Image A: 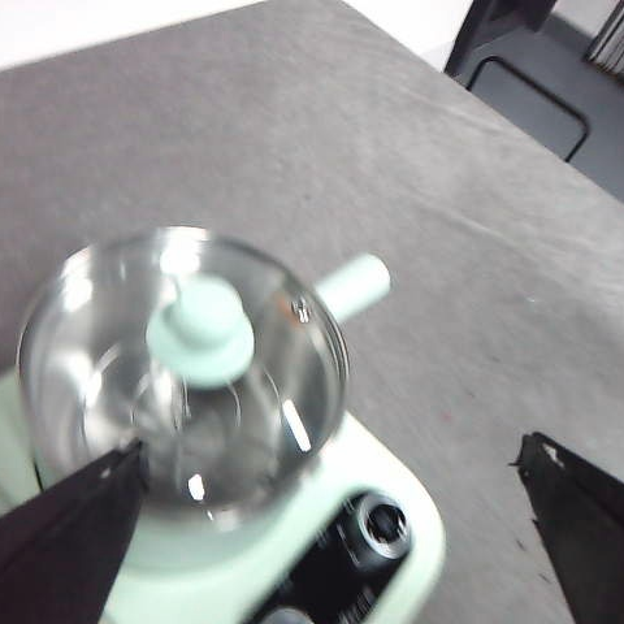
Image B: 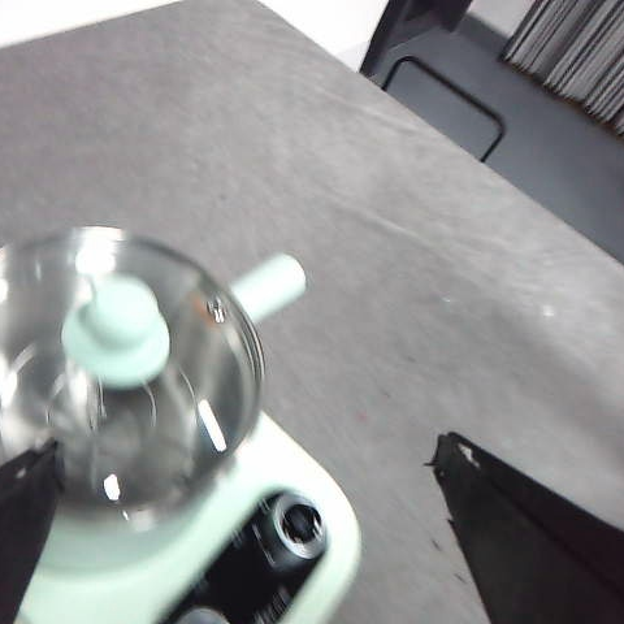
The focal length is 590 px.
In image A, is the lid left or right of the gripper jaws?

Left.

